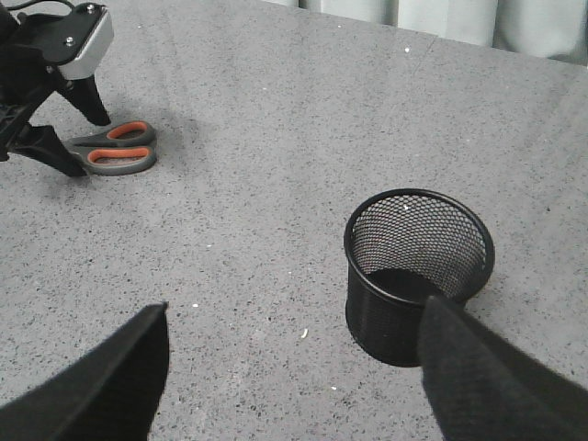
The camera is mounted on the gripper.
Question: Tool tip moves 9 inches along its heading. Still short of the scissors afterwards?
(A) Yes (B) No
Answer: (A)

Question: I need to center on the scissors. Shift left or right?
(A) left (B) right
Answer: (A)

